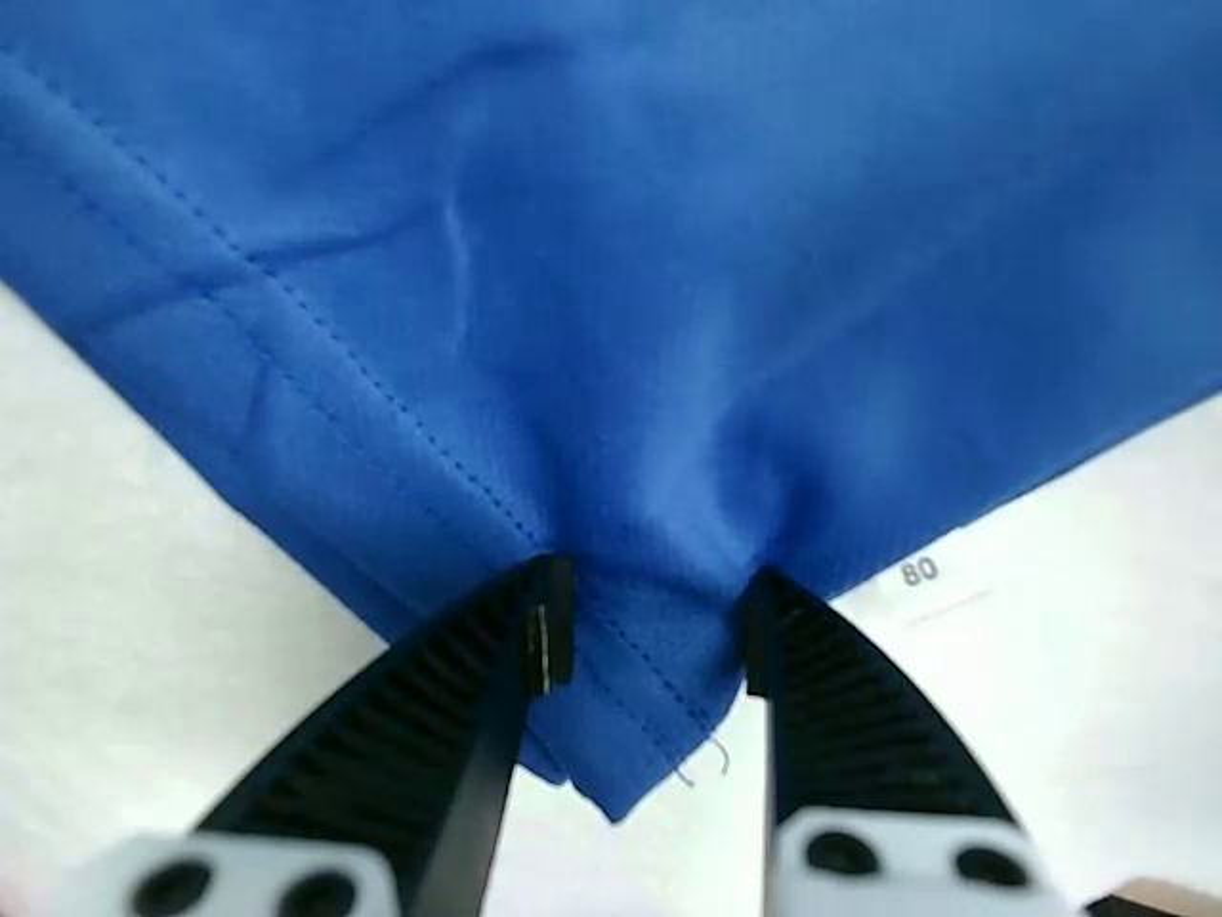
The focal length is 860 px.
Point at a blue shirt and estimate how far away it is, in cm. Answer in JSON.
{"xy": [631, 344], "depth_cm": 11.2}
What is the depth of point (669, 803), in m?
0.146
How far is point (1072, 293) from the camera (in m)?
0.109
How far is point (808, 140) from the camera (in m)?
0.102
